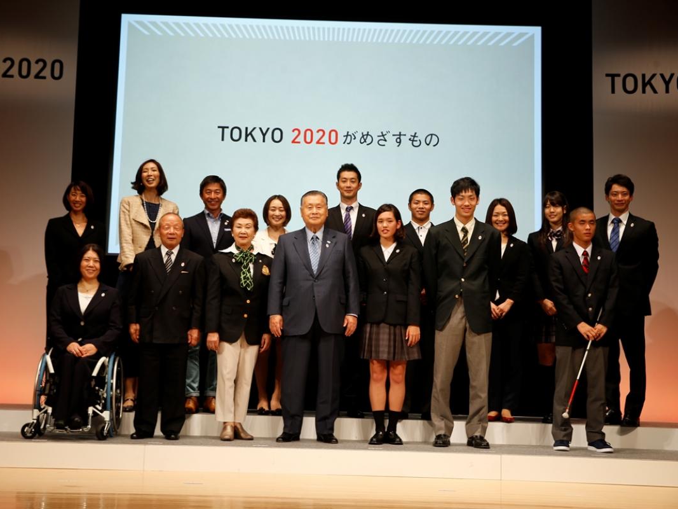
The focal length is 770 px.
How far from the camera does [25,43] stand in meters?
6.15

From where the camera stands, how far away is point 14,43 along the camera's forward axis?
20.2ft

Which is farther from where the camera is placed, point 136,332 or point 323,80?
point 323,80

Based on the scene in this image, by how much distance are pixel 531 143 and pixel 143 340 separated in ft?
10.5

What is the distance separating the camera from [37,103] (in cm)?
615

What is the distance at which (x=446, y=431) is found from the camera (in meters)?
4.52

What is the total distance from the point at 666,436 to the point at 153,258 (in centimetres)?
332

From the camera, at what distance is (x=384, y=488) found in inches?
147

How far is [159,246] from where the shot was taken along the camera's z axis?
479cm

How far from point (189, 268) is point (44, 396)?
1.10 meters

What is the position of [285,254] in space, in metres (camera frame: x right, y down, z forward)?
(-0.32, 0.00, 4.60)

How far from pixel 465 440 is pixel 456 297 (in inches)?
36.6

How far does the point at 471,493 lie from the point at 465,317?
44.6 inches

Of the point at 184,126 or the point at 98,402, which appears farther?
the point at 184,126

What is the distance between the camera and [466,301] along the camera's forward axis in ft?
14.7

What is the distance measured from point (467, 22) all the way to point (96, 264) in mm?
3360

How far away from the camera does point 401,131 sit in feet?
19.0

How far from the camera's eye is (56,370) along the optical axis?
4411 millimetres

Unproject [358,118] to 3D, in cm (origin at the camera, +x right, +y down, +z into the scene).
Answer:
(15, -103, 581)

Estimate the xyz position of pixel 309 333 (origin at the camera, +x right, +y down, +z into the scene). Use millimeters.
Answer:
(-174, 467, 4552)

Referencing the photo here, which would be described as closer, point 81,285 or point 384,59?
point 81,285
